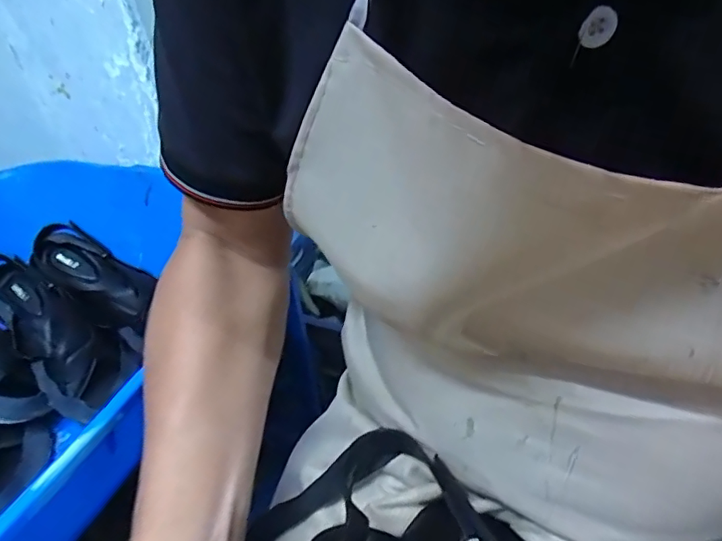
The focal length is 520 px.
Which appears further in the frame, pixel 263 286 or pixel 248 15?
pixel 263 286

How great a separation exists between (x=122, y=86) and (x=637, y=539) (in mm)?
798

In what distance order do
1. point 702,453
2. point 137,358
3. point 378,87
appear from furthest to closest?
point 137,358
point 702,453
point 378,87

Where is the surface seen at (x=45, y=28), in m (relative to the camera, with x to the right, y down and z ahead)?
(-0.441, -0.339, 0.733)

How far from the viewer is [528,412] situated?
26.2 cm

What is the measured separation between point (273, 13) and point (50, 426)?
539 mm

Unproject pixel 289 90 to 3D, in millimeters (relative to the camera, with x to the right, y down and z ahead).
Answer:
(-32, -83, 239)

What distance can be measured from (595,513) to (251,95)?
0.892 ft

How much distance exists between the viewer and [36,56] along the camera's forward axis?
78.1 centimetres

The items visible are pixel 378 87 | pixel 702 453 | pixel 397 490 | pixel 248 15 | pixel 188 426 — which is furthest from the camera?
pixel 397 490

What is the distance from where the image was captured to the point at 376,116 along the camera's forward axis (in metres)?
0.180

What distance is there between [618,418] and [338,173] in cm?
17.4

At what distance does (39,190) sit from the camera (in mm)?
785

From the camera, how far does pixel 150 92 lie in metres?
0.737

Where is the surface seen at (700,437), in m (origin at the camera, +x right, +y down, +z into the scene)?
(0.159, 0.079, 0.243)

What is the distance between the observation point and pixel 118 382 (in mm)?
599

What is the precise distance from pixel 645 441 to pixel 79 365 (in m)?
0.543

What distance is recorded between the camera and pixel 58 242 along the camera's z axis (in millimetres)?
650

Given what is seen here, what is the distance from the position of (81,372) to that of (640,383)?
0.547 meters

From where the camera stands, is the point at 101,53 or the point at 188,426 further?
the point at 101,53

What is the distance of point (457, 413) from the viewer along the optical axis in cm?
28.6

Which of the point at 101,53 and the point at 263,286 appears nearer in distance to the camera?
the point at 263,286

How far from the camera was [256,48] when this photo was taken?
0.753ft
